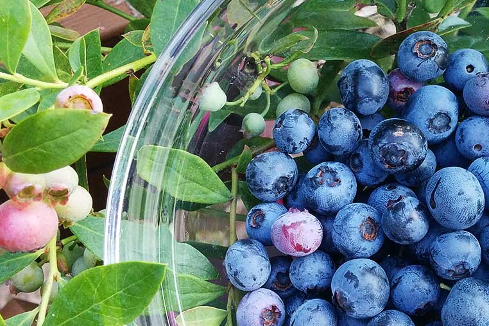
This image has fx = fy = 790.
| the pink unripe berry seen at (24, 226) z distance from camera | 18 centimeters |
